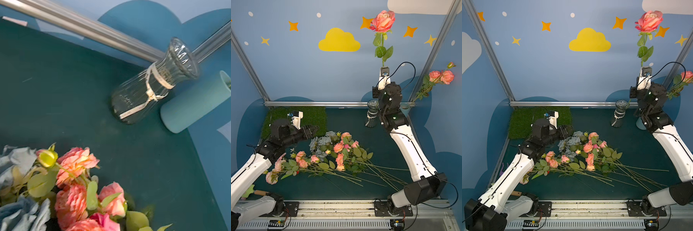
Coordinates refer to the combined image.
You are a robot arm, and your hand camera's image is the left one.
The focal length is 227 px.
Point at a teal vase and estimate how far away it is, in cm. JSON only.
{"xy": [196, 102], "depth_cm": 62.9}
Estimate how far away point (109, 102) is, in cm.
56.1
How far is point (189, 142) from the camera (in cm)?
74.9
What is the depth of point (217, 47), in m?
0.77
